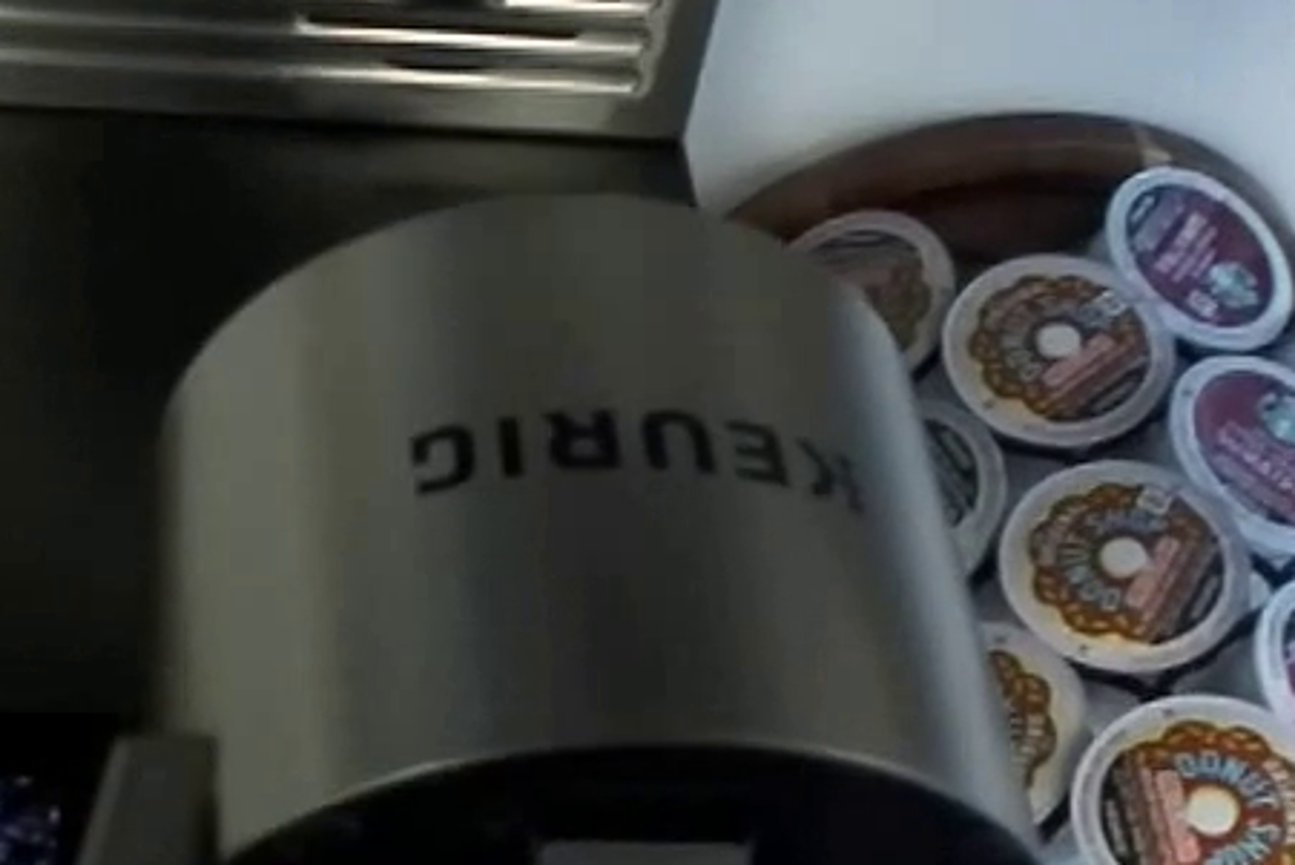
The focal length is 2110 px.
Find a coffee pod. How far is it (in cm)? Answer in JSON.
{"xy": [1190, 242], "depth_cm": 50.9}
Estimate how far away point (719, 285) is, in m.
0.278
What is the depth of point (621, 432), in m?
0.258
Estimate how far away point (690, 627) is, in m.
0.240
